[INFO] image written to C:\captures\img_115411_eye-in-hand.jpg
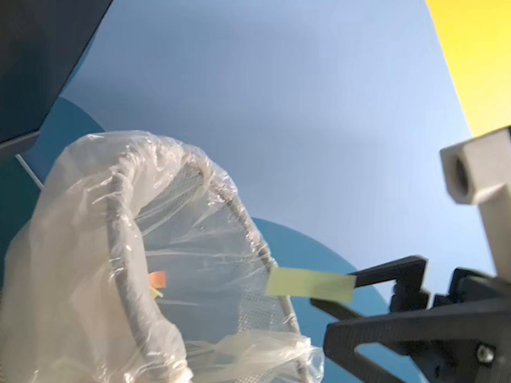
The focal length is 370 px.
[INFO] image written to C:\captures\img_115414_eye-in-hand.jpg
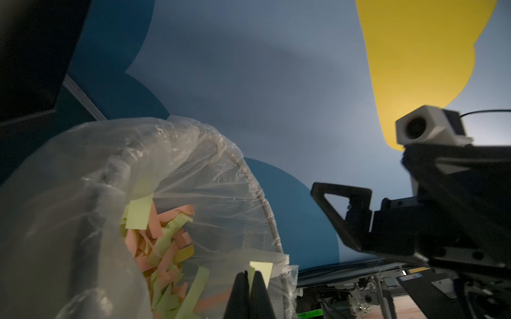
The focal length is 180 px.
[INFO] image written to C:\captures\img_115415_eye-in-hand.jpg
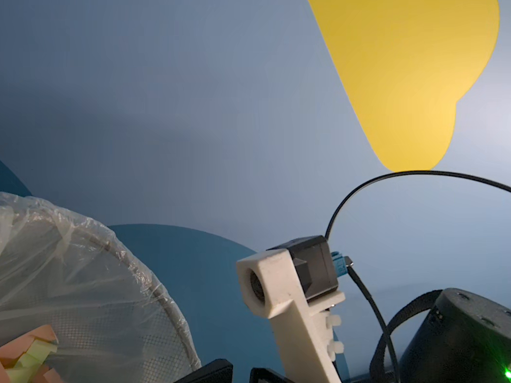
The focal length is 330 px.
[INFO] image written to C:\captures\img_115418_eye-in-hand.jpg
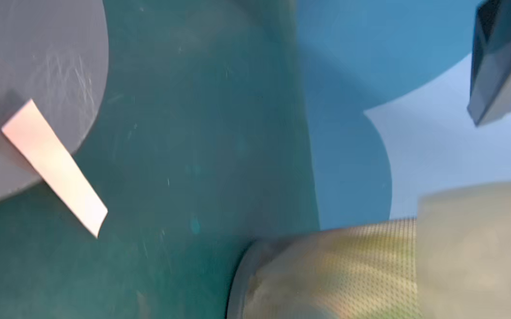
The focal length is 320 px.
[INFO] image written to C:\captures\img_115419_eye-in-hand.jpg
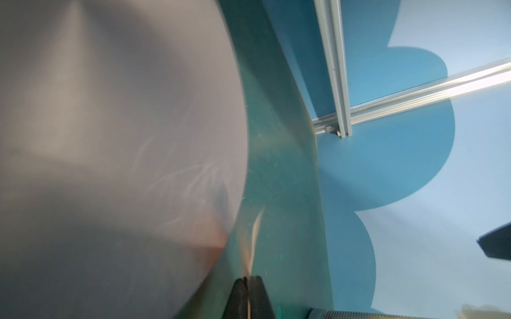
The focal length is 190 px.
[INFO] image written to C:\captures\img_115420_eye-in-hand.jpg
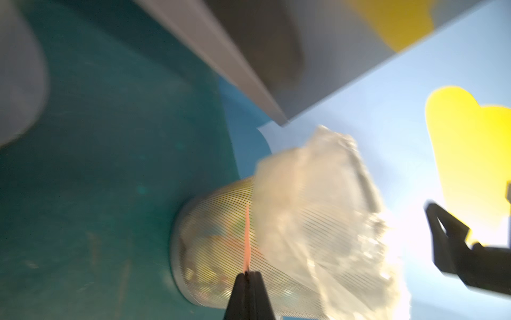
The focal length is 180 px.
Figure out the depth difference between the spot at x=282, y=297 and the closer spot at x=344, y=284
about 5.4 centimeters
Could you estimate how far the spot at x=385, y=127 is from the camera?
about 46.5 centimeters
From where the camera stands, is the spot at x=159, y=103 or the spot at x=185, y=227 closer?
the spot at x=185, y=227
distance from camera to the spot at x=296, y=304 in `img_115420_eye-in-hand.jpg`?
about 19.3 centimeters
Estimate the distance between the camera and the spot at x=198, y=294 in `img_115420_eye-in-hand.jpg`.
about 24.4 centimeters
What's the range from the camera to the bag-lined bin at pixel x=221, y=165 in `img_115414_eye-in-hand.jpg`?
about 22.8 centimeters
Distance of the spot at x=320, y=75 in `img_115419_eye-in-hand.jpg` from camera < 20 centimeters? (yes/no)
no
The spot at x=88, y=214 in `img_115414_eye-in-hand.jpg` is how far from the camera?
about 7.9 centimeters
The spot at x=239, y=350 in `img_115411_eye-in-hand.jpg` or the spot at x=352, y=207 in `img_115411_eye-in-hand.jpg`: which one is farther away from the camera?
the spot at x=352, y=207 in `img_115411_eye-in-hand.jpg`
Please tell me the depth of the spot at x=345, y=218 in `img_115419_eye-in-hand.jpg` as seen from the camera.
about 49.9 centimeters
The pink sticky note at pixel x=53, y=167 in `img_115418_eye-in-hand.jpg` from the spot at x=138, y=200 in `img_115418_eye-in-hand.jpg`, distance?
about 6.6 centimeters
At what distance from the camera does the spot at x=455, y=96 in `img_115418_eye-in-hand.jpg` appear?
about 53.0 centimeters
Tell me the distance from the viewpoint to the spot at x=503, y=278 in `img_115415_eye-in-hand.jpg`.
about 52.9 centimeters
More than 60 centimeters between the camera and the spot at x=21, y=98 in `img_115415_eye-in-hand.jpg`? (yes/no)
no
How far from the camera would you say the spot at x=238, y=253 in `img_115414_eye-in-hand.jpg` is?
about 27.4 centimeters
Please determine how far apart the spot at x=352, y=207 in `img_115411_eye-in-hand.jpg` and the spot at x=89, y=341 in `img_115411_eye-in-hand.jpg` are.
about 43.8 centimeters
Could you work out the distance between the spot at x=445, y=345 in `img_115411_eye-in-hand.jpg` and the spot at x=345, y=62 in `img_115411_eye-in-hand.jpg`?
about 35.9 centimeters
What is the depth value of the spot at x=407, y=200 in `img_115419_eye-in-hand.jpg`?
about 44.7 centimeters
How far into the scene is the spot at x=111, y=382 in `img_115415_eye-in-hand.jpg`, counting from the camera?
about 29.0 centimeters
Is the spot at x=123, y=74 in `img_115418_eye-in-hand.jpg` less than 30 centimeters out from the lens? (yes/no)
yes
